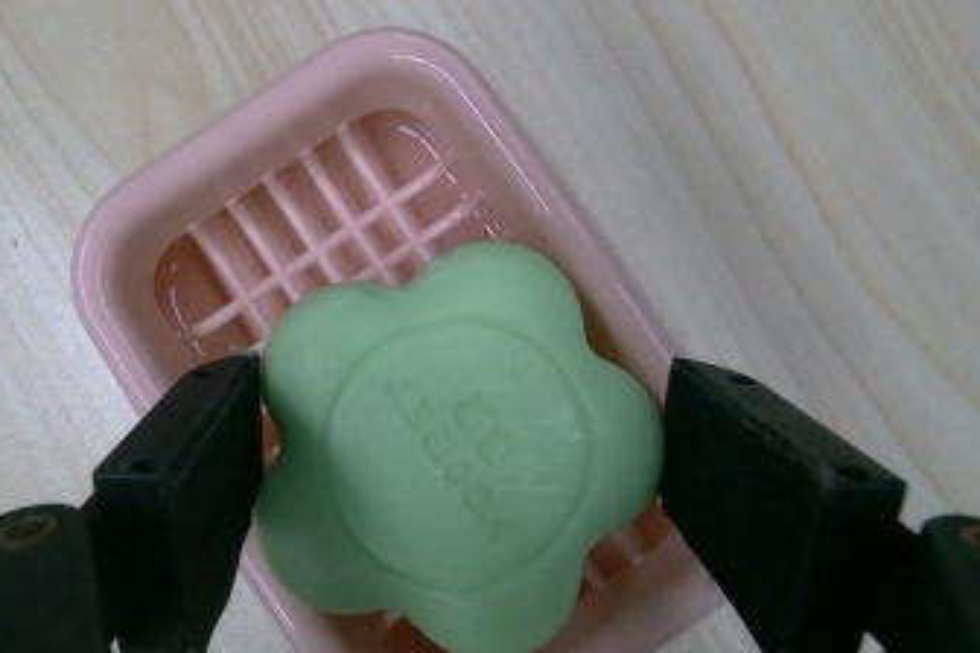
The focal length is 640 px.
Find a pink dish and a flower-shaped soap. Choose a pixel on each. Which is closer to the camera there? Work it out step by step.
Pink dish: at (371, 167), depth ≈ 12.7 cm
Flower-shaped soap: at (471, 459), depth ≈ 9.0 cm
Comparison: 9.0 < 12.7
Closer to the camera: flower-shaped soap
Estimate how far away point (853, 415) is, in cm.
14.2
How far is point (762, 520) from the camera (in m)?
0.07
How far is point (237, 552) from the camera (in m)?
0.08
